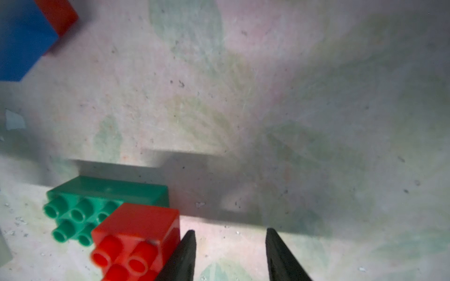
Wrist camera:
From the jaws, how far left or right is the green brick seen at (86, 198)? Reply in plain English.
To be in line with the green brick seen at (86, 198), the fingertips should slide 7.9 centimeters to the left.
